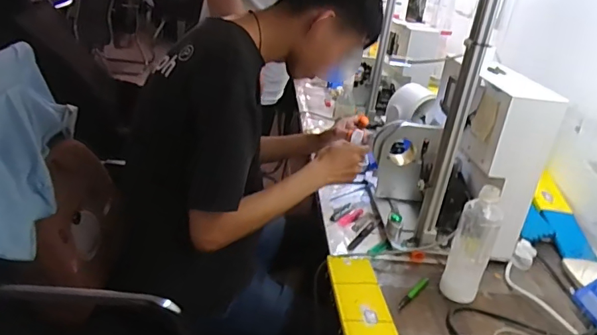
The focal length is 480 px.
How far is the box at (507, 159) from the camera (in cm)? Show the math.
Edge pixels: (554, 92), (491, 259)
Actual span across the line of sight ≈ 37.9 cm
Span in pixels = √((554 - 491)² + (259 - 92)²) = 178 px
Depth = focal length · actual span / span in pixels = 480 · 37.9 / 178 = 102.2 cm
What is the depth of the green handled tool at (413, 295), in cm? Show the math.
Edge pixels: (397, 308), (428, 278)
Actual span across the line of sight ≈ 7.5 cm
Span in pixels = √((428 - 397)² + (308 - 278)²) = 43 px
Depth = focal length · actual span / span in pixels = 480 · 7.5 / 43 = 83.7 cm
